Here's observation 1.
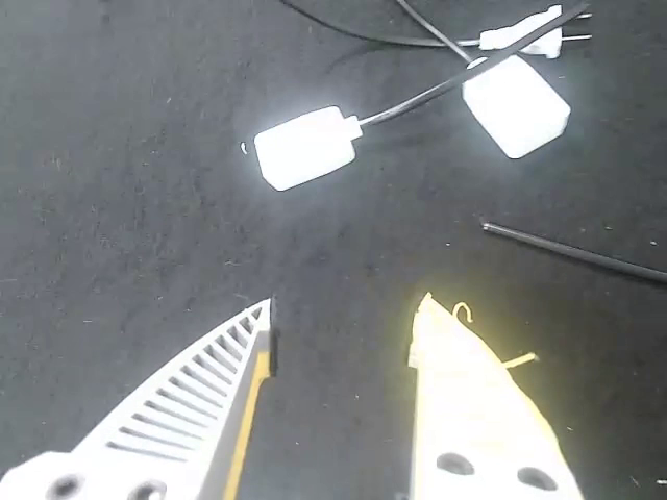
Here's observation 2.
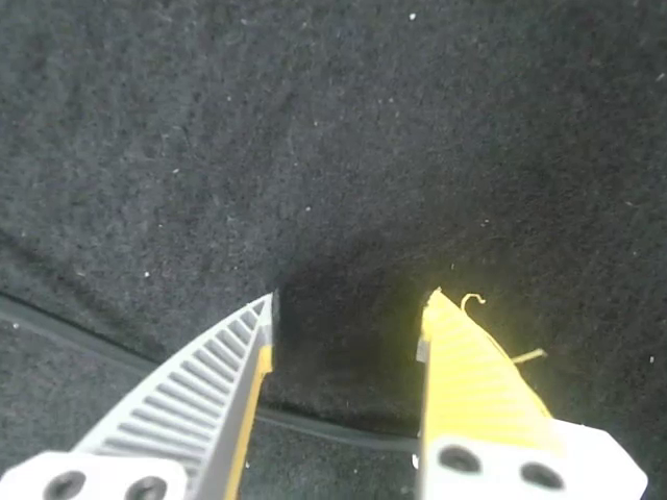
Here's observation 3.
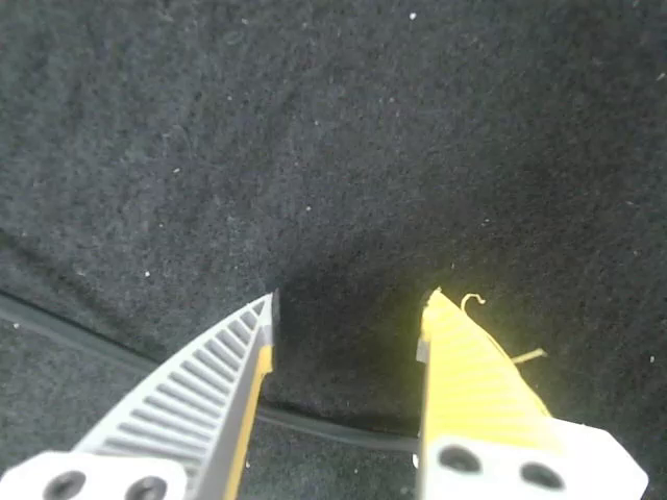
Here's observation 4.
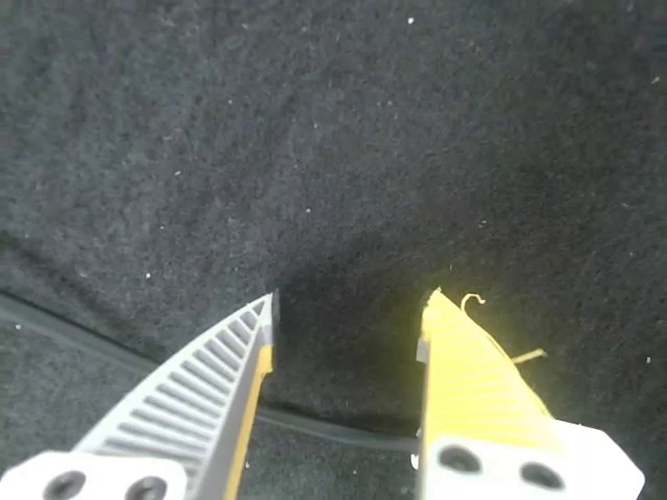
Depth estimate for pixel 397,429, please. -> 13.7 centimeters.
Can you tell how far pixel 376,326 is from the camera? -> 12.8 centimeters.
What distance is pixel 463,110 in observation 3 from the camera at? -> 11.5 centimeters.
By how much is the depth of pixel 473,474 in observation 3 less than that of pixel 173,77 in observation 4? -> 4.3 centimeters.
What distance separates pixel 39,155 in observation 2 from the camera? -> 11.5 centimeters.
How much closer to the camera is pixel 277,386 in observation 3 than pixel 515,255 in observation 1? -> 9.3 centimeters.
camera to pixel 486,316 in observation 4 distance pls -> 12.8 centimeters.
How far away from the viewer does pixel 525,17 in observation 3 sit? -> 11.0 centimeters.
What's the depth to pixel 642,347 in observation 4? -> 13.4 centimeters.
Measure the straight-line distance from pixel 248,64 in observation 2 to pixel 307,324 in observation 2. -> 6.7 centimeters.
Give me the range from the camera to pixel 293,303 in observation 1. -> 25.0 centimeters.
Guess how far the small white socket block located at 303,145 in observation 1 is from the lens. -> 25.3 centimeters.
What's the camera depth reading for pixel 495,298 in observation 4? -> 12.7 centimeters.
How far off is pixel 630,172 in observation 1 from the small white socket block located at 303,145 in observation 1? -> 15.8 centimeters.
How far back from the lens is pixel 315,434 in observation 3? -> 13.7 centimeters.
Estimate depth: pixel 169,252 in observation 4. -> 11.9 centimeters.
